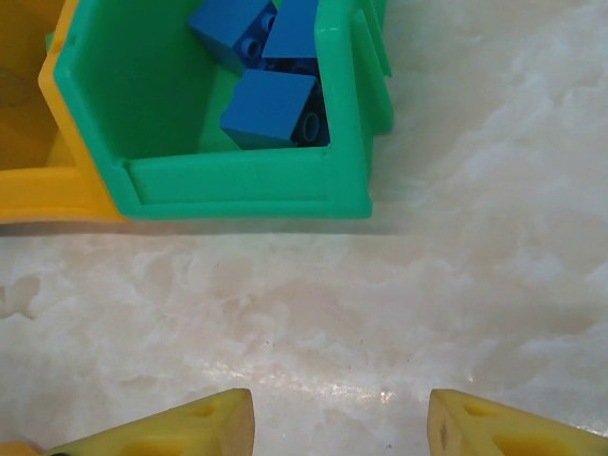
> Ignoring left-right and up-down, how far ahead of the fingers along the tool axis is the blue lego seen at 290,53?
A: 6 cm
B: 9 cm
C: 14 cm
C
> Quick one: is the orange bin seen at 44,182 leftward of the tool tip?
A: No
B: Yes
B
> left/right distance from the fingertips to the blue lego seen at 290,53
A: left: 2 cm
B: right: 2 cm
A
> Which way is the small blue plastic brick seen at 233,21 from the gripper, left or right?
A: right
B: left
B
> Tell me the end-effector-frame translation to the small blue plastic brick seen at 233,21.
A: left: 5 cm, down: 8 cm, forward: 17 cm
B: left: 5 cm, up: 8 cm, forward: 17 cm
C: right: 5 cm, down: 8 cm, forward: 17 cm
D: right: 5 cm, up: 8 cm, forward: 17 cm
B
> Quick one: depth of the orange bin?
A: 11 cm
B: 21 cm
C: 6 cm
B
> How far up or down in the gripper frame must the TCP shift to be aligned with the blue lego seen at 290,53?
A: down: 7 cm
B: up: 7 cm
B
